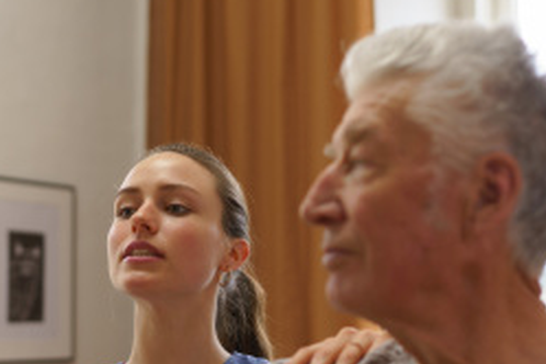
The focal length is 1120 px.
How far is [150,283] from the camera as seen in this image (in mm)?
1554

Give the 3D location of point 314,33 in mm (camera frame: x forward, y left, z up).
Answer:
(3382, -123, 438)

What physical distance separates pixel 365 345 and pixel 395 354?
7 centimetres

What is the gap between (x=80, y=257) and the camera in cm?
352

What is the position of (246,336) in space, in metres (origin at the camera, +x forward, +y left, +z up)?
(1.83, 0.04, -0.25)

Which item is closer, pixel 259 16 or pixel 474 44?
pixel 474 44

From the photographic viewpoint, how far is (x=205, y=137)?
3551 millimetres

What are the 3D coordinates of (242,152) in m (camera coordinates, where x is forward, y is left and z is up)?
(3.46, 0.09, 0.09)

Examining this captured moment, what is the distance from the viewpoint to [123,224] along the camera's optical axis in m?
1.61

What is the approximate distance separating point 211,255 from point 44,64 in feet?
6.51

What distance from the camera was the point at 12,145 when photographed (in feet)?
10.9

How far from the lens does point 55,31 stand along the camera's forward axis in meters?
3.50

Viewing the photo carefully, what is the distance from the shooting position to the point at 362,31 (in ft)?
10.8

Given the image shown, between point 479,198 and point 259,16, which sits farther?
point 259,16

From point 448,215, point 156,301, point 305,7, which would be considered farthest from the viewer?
point 305,7

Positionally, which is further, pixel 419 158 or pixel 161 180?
pixel 161 180

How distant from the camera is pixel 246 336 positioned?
1.83 meters

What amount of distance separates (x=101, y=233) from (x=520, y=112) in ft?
9.11

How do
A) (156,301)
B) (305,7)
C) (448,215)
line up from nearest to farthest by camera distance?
(448,215), (156,301), (305,7)

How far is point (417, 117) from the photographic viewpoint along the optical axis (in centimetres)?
93

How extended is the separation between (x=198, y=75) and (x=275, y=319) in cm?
81

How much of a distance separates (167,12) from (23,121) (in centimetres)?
63

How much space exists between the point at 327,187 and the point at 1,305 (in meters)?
2.42
